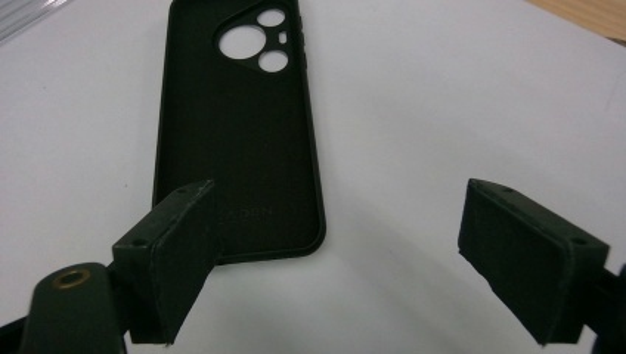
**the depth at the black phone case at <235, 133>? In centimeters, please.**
Around 16.8 cm

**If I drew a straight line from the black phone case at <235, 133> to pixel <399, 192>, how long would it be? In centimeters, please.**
Around 8.9 cm

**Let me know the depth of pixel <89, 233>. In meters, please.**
Around 0.150 m

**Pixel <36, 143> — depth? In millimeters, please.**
Around 171 mm

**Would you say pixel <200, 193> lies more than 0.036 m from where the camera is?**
Yep

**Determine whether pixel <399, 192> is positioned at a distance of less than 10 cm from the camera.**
Nope

